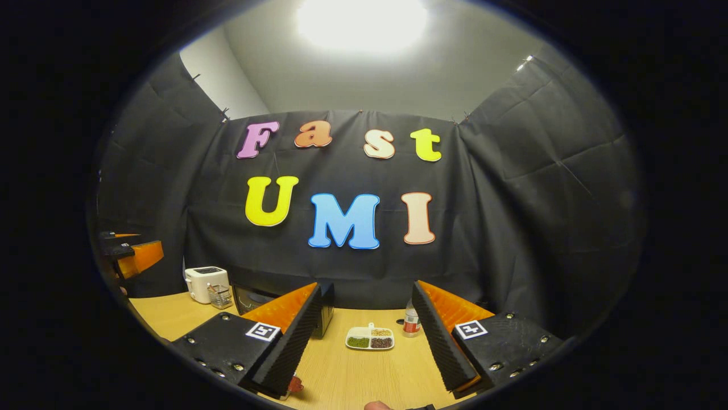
viewer distance to the surface at [498, 220]:
71.8 cm
the surface at [411, 344]/the surface at [303, 257] farther from lens:
the surface at [303, 257]
sensor-to-surface at [277, 220] distance:
83.8 cm
the surface at [430, 205] → the surface at [309, 203] length:
60.5 cm
